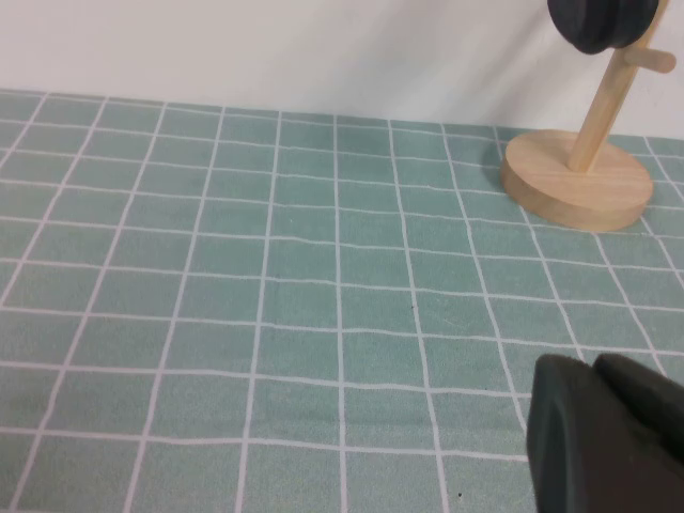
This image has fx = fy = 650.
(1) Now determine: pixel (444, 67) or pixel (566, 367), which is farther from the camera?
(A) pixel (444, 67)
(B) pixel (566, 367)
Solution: A
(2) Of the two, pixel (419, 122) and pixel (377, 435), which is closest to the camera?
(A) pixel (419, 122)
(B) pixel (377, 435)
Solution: B
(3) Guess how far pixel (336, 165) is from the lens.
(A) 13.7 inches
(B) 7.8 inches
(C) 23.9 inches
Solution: C
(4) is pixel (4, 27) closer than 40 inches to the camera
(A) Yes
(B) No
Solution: A
